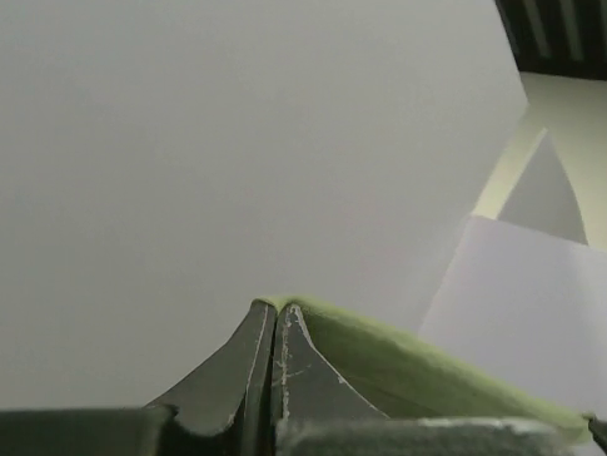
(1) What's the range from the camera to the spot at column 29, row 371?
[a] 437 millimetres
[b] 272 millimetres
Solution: [a]
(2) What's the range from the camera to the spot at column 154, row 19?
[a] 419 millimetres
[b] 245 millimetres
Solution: [a]
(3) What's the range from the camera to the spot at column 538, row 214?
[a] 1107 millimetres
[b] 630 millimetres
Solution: [a]
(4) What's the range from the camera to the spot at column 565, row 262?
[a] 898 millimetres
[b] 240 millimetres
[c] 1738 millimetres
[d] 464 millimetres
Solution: [a]
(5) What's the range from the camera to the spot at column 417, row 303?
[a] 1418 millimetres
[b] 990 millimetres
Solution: [b]
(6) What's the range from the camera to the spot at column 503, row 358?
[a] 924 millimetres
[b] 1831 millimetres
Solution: [a]
